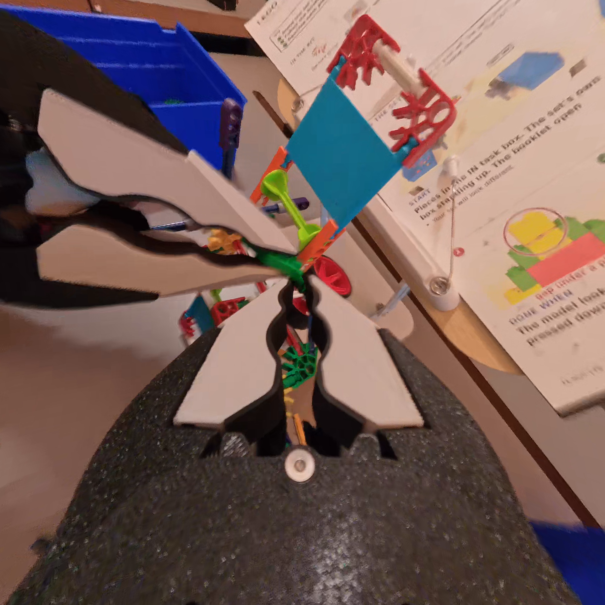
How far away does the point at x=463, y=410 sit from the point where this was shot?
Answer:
6.7 cm
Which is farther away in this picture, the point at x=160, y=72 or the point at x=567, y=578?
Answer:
the point at x=160, y=72
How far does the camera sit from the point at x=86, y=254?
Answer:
9.9 cm
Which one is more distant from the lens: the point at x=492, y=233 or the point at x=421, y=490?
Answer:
the point at x=492, y=233
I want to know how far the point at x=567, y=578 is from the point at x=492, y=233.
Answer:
28.6 cm
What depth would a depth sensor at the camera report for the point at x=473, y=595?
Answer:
3.7 cm
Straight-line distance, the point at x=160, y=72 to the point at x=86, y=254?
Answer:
51.0 cm
